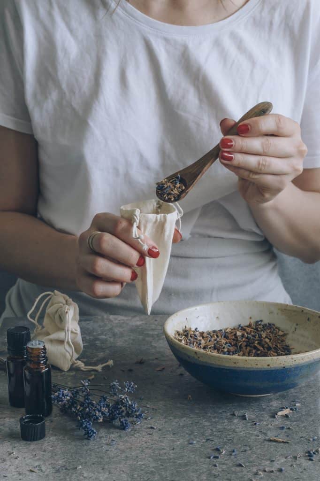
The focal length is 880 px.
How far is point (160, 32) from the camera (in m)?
0.972
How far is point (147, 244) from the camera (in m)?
0.802
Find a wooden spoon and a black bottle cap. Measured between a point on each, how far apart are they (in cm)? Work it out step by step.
Wooden spoon: pixel (209, 157), depth ≈ 83.0 cm
Black bottle cap: pixel (18, 338), depth ≈ 76.1 cm
Gap across the image ≈ 23.5 cm
Depth gap = 83.0 - 76.1 = 6.9 cm
Straight-line distance = √(gap across the image² + depth gap²) = √(23.5² + 6.9²) = 24.5 cm
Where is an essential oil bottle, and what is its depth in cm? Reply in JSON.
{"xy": [37, 380], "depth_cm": 73.3}
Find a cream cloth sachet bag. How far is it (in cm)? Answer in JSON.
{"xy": [161, 235], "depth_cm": 81.7}
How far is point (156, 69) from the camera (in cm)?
97.6
